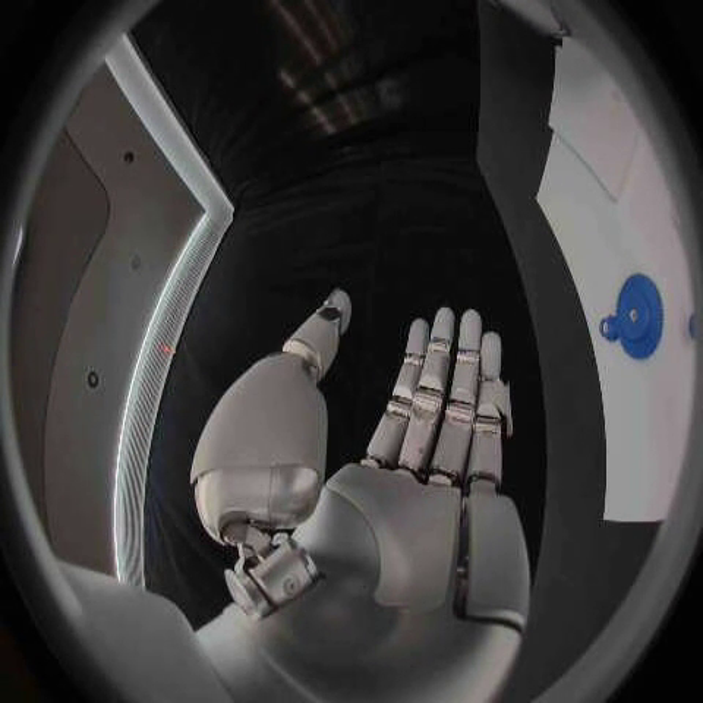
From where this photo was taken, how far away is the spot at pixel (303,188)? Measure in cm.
109.0 cm from the camera.
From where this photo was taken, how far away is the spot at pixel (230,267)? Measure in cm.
105.7 cm from the camera.
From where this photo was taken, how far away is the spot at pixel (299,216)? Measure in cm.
99.1 cm from the camera.
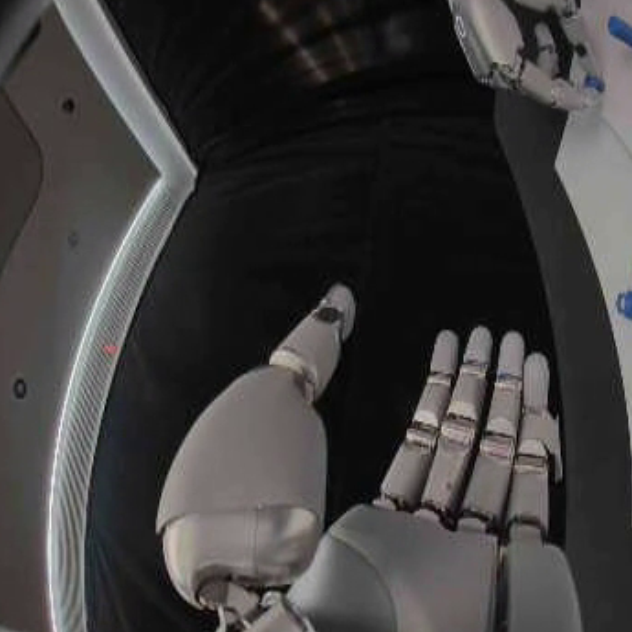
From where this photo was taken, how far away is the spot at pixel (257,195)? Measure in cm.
115.2 cm from the camera.
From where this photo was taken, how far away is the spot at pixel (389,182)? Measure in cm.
87.7 cm from the camera.
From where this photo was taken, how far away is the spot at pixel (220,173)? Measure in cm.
143.9 cm from the camera.
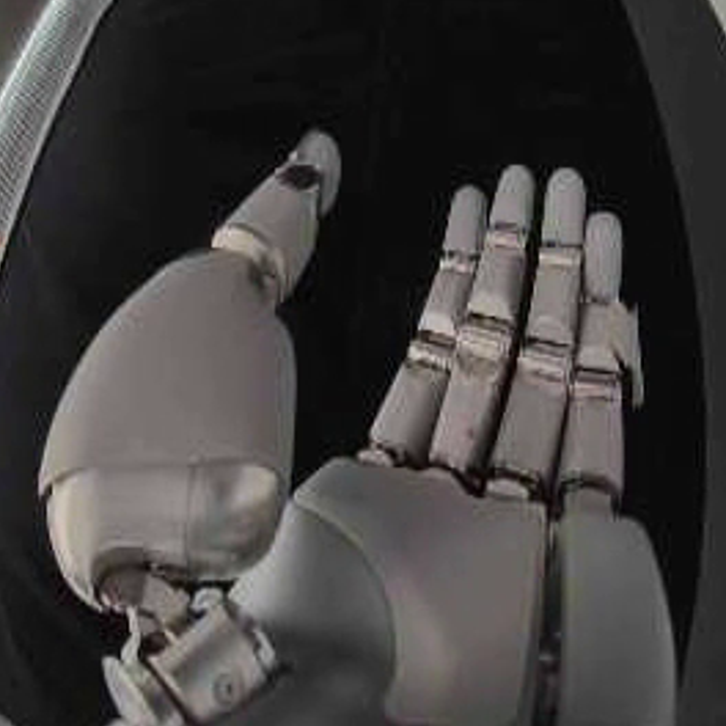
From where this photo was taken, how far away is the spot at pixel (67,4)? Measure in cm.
89.9 cm from the camera.
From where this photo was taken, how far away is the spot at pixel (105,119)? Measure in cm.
85.7 cm from the camera.
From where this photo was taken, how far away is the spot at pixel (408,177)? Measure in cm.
61.1 cm from the camera.
